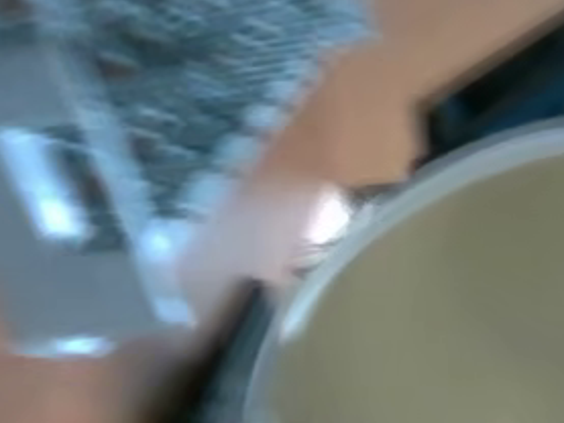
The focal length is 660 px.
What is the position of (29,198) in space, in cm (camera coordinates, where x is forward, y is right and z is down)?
(29.6, -11.0, -0.5)

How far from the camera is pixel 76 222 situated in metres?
0.306

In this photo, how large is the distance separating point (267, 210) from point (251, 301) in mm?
114

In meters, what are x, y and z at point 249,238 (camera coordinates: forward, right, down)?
(0.647, -0.031, 0.027)

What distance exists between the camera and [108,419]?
0.427 meters

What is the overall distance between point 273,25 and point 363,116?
33.1 centimetres

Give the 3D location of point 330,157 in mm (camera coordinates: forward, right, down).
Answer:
(912, 68, -73)

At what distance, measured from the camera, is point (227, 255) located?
597 mm

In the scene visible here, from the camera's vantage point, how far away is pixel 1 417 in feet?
1.136

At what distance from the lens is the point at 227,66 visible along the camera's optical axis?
20.32 inches

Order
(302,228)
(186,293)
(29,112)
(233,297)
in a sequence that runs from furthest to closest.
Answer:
(302,228), (233,297), (186,293), (29,112)

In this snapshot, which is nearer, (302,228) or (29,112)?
(29,112)

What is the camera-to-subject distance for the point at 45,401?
37.6 centimetres

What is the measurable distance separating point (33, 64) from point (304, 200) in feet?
1.831

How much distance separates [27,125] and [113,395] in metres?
0.220

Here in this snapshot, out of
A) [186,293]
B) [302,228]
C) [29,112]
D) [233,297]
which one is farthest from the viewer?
[302,228]

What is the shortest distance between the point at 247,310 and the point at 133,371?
16.8 centimetres

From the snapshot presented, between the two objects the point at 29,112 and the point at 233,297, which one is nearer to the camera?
the point at 29,112

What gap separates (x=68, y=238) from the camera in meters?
0.308

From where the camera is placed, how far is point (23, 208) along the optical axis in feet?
0.984

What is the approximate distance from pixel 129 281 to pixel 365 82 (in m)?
0.616

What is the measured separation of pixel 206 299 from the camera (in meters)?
0.559
